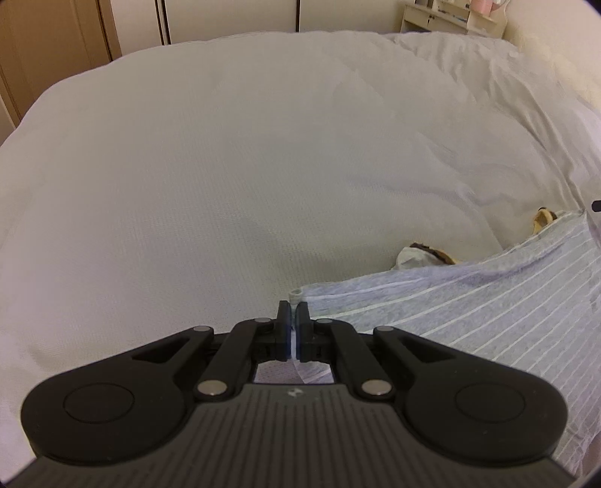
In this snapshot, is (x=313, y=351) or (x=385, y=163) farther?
(x=385, y=163)

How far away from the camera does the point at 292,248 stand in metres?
0.247

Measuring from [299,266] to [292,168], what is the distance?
0.400 ft

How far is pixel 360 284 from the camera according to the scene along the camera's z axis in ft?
0.636

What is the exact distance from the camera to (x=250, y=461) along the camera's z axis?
0.040 meters

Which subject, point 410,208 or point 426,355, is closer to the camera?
point 426,355

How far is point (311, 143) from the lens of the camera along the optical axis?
13.07 inches

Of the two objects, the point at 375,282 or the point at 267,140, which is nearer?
the point at 375,282

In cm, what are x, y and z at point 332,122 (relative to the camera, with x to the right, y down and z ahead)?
(4.8, -17.0, 36.6)

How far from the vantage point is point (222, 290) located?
0.723 feet

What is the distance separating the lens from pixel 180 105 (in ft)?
1.226

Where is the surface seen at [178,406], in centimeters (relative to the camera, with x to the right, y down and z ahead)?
(-2.7, 3.7, 5.1)

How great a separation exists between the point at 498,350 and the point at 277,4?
5.661 feet

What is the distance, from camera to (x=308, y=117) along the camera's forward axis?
368 mm

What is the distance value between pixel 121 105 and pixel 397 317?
1.719 feet

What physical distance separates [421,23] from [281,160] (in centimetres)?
162.5

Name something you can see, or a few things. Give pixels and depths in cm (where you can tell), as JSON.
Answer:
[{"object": "white bed", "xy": [225, 169], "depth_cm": 29.7}, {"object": "striped garment", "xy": [468, 300]}]

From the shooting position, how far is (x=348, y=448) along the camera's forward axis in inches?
1.68
